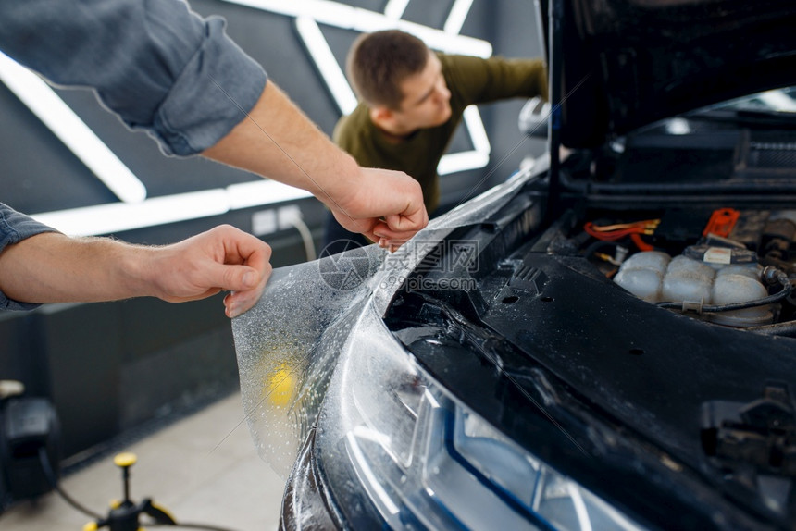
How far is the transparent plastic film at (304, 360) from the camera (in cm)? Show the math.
Edges: (374, 246), (274, 472)
Real span ≈ 35.0 cm
Span in pixels = sqrt((374 - 274)^2 + (472 - 246)^2) = 247 px
Focal length ≈ 590 px
Depth = focal length * real span / span in pixels = 590 * 35.0 / 247 = 83.6 cm
